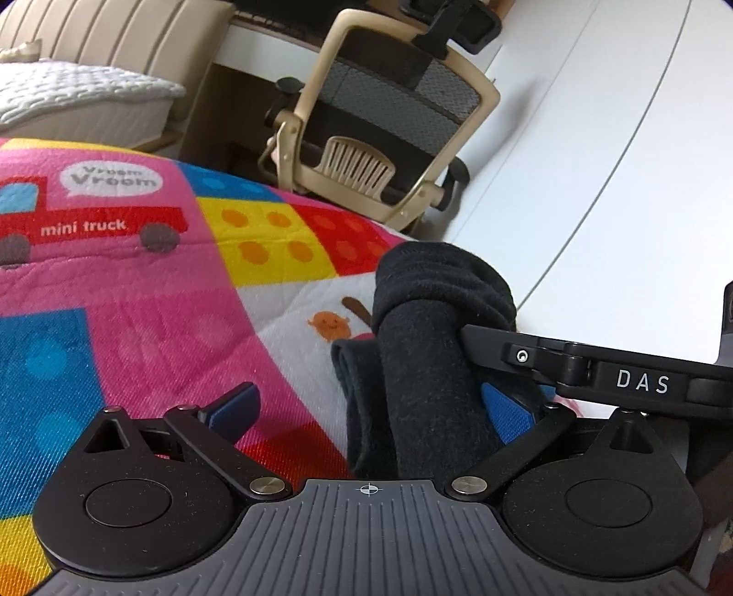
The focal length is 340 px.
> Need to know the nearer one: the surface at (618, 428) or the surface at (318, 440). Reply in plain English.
The nearer one is the surface at (618, 428).
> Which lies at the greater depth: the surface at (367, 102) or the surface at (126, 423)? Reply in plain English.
the surface at (367, 102)
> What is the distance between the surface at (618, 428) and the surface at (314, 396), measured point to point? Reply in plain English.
Around 6 in, point to point.
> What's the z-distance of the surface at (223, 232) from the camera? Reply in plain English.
9 in, roughly.
